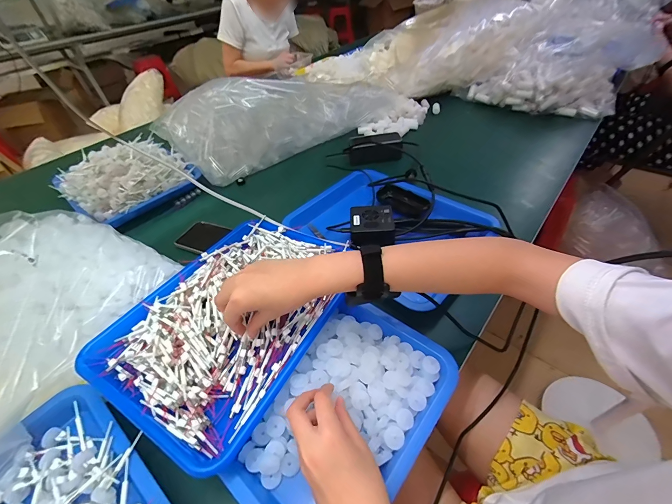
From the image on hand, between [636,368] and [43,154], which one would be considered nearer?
[636,368]

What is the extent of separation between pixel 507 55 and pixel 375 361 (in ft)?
3.815

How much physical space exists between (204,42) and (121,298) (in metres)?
2.454

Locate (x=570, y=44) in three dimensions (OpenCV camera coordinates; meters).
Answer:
(0.844, -0.746, 1.114)

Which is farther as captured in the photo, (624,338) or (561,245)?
(561,245)

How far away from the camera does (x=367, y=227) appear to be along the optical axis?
21.18 inches

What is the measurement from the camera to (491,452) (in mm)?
499

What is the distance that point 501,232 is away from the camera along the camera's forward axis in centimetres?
52.8

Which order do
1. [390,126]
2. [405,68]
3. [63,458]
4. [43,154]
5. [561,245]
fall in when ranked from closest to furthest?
[63,458] < [390,126] < [405,68] < [561,245] < [43,154]

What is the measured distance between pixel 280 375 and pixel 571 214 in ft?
4.413

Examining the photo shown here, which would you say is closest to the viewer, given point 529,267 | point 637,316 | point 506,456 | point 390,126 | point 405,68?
point 637,316

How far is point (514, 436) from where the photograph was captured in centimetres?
46.4

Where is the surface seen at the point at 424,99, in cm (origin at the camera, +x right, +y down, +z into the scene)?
(28.7, -49.6, 100.6)

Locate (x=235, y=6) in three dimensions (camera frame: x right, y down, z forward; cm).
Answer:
(-40.6, -98.5, 124.6)

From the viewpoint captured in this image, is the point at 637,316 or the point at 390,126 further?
the point at 390,126

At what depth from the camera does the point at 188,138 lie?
2.572 feet

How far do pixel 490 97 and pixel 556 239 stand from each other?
0.659 m

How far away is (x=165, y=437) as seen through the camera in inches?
12.31

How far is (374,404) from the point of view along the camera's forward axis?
0.361 metres

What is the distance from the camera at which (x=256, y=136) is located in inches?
29.90

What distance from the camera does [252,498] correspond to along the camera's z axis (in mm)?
301

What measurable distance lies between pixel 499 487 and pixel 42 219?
80.1cm

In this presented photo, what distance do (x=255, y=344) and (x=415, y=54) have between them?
3.347 ft
